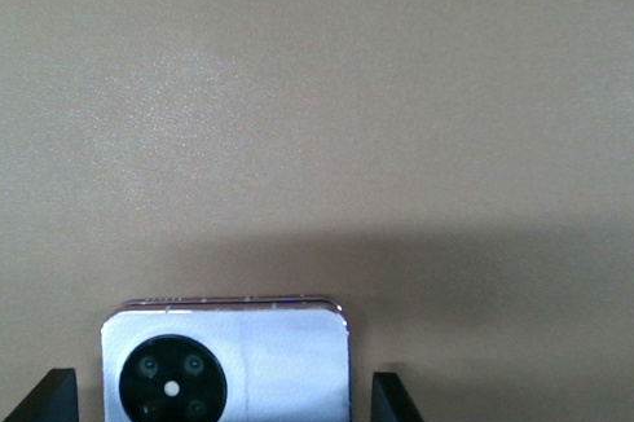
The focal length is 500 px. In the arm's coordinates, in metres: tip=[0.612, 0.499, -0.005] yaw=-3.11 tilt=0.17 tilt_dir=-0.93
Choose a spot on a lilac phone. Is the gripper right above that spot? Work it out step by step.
Lilac phone: pixel (225, 408)
Where the gripper would land: (229, 385)
Error right in the picture ~ 0.002 m
Error up in the picture ~ -0.002 m
Picture right, in the arm's axes = (cos(yaw), sin(yaw)) = (cos(-3.11), sin(-3.11)) = (-1.000, -0.032)
Picture up, in the arm's axes = (-sin(yaw), cos(yaw)) = (0.032, -1.000)
Move = error right * picture right + error up * picture up = 0.002 * (-1.000, -0.032) + (-0.002) * (0.032, -1.000) = (-0.002, 0.002) m
Goal = tip + move = (0.612, 0.499) + (-0.002, 0.002) = (0.610, 0.501) m
Distance to move = sqrt((-0.002)**2 + 0.002**2) = 0.003 m
Lined up (within 0.02 m)? 0.003 < 0.02, so yes
